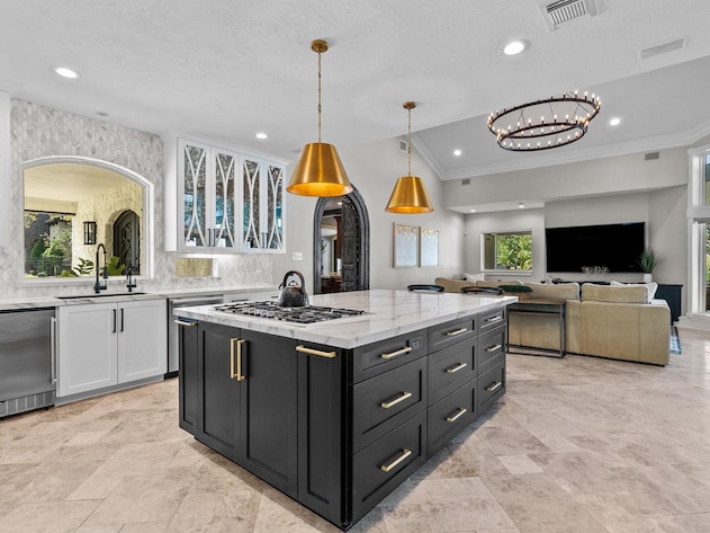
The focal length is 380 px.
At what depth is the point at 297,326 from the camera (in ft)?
6.00

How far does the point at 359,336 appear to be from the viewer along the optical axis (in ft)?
5.26

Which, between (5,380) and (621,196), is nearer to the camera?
(5,380)

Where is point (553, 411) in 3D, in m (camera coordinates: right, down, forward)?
(1.59, 1.17, 3.09)

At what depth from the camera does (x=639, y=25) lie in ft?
7.69

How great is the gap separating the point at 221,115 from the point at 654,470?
4.33 meters

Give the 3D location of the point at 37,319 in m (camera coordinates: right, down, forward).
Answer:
(-2.52, 0.42, 3.05)

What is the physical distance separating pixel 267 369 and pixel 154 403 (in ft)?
6.44

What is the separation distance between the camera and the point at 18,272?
3.41 metres

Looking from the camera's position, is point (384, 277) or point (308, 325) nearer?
point (308, 325)

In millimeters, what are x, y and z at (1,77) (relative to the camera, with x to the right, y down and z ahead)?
(-2730, -1461, 2958)

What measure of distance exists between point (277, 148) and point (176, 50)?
7.39ft

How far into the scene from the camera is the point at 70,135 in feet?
12.2

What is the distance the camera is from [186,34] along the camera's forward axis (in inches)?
96.4

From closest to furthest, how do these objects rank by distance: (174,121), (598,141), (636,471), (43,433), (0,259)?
(636,471) → (43,433) → (0,259) → (174,121) → (598,141)

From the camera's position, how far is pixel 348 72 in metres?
2.96

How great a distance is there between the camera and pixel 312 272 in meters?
5.97

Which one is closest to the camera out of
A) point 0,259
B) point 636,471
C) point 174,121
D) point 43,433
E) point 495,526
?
point 495,526

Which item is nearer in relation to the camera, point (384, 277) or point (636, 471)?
point (636, 471)

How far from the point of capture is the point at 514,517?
5.91ft

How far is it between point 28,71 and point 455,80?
3.29m

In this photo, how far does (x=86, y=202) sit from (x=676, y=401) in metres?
5.88

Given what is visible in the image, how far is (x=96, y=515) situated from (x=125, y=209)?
11.0 feet
